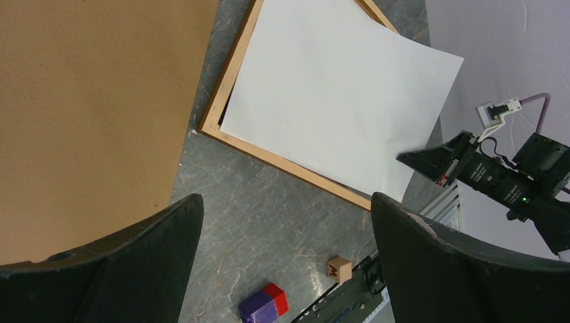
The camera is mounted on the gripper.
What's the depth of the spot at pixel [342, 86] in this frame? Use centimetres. about 49.4 cm
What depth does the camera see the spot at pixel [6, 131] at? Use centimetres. about 25.0 cm
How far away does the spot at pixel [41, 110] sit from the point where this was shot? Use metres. about 0.263 m
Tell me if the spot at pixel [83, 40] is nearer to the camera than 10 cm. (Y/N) N
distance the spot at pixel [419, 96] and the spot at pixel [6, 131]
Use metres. about 0.586 m
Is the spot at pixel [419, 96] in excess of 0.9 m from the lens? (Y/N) N
